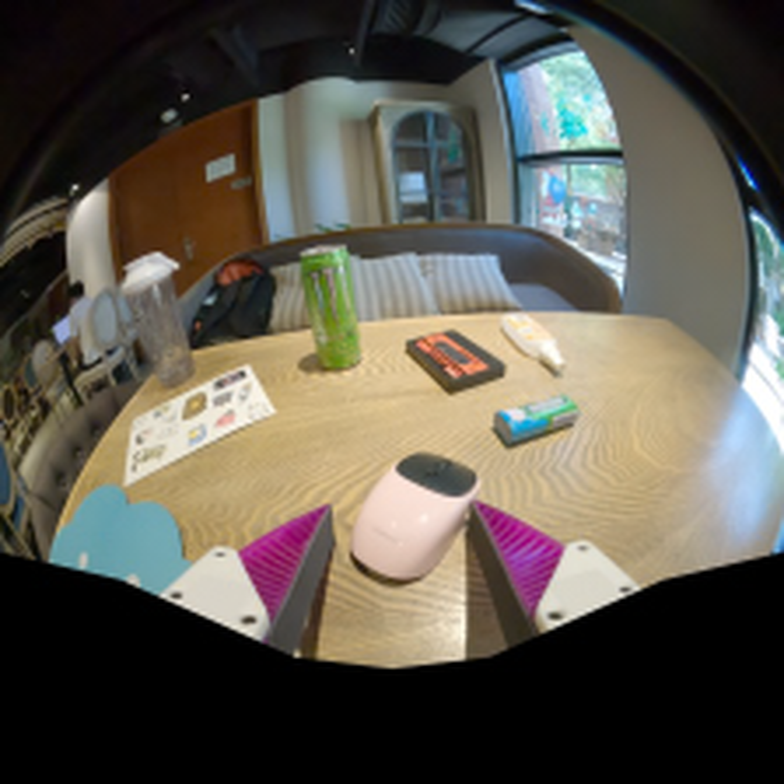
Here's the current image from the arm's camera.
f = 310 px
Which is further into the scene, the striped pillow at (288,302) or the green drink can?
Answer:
striped pillow
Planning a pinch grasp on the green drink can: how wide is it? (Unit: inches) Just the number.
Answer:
2.2
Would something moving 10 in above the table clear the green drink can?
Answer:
yes
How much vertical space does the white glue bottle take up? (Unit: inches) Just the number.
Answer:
0.8
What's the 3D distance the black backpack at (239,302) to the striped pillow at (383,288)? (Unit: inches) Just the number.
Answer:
23.9
